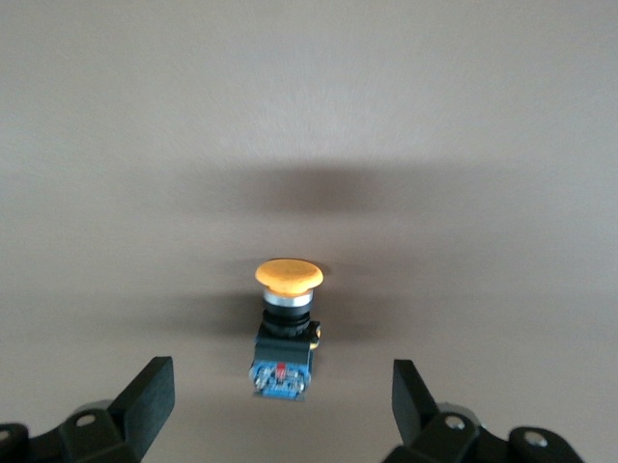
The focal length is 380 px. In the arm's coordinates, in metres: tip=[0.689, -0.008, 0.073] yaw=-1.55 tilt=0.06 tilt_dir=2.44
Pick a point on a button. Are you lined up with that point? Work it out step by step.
Button: at (285, 327)
Where the gripper would land: (295, 321)
Error right in the picture: about -0.006 m
Error up in the picture: about -0.003 m
Picture right, in the arm's axes = (cos(yaw), sin(yaw)) = (cos(-1.55), sin(-1.55)) = (0.021, -1.000)
Picture up, in the arm's axes = (-sin(yaw), cos(yaw)) = (1.000, 0.021)
Move = error right * picture right + error up * picture up = -0.006 * (0.021, -1.000) + (-0.003) * (1.000, 0.021) = (-0.003, 0.006) m
Target = tip + move = (0.689, -0.008) + (-0.003, 0.006) = (0.686, -0.002) m
Distance to move = sqrt((-0.003)^2 + 0.006^2) = 0.007 m
Lined up (within 0.02 m)? 0.007 < 0.02, so yes
